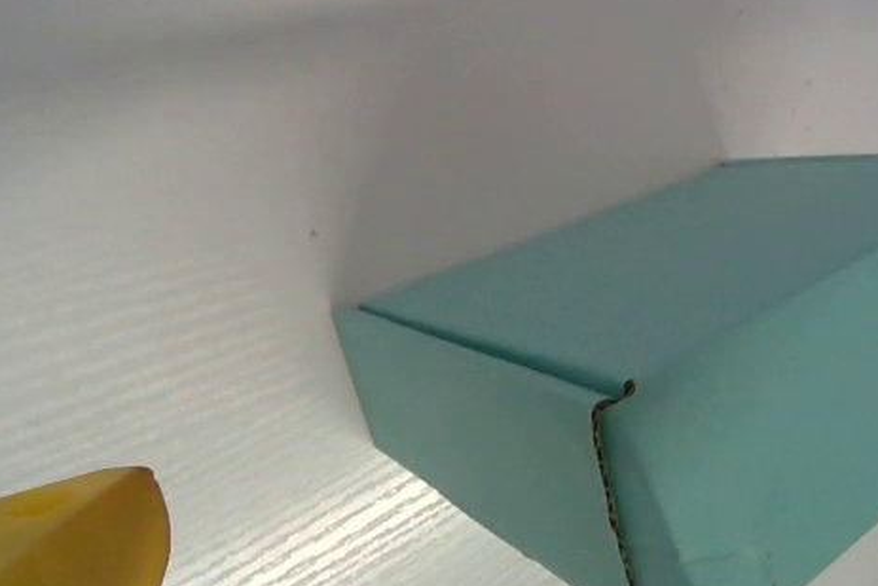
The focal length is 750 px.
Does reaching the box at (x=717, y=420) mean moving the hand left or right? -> right
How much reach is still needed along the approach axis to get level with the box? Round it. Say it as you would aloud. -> two centimetres
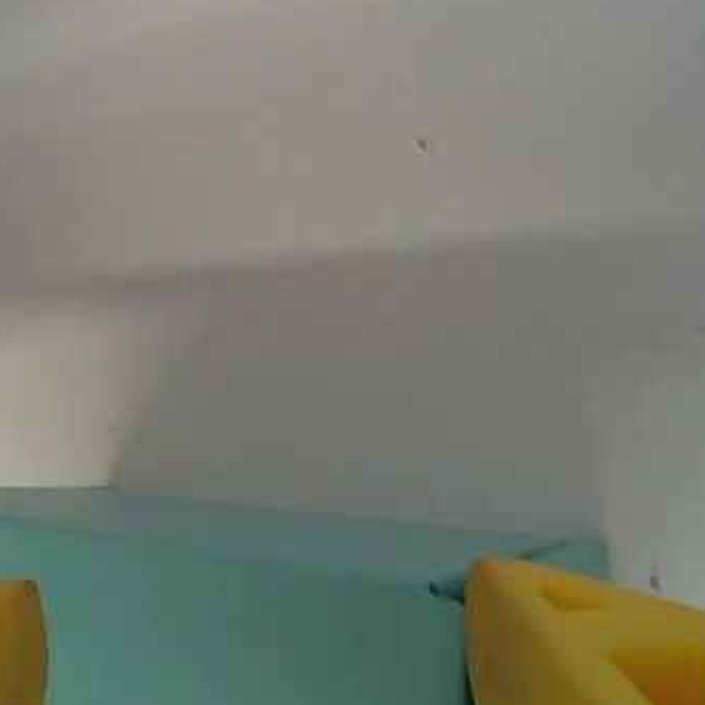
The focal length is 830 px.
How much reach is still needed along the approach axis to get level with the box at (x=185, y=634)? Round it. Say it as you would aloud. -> three centimetres
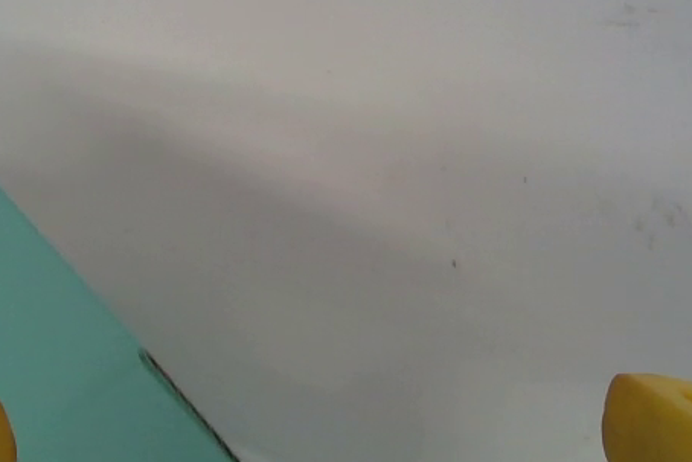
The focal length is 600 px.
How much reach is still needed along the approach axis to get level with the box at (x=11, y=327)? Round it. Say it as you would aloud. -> six centimetres
